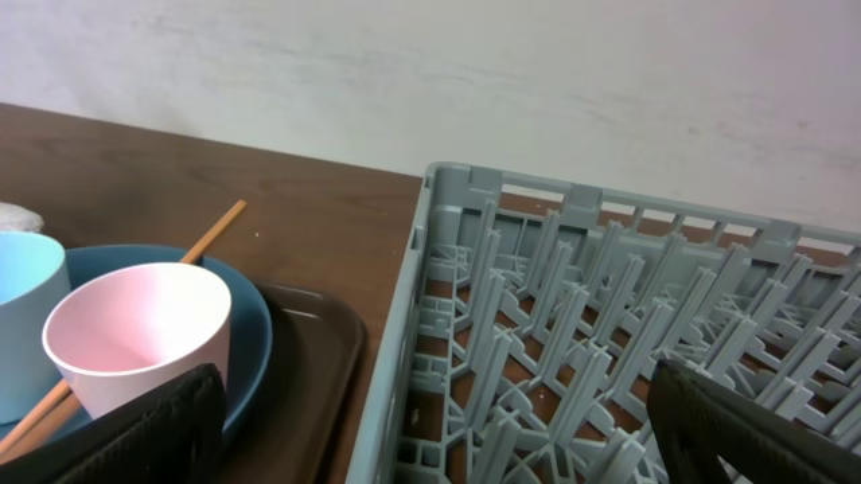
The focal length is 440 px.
Operator: Taking x to grow rightward, would the offset dx = x_object - x_centre for the grey dishwasher rack @ (607, 309) be negative or positive?
Robot: Positive
Operator: To move the grey dishwasher rack @ (607, 309) to the centre of the picture, should it be slid right or left?
Robot: Left
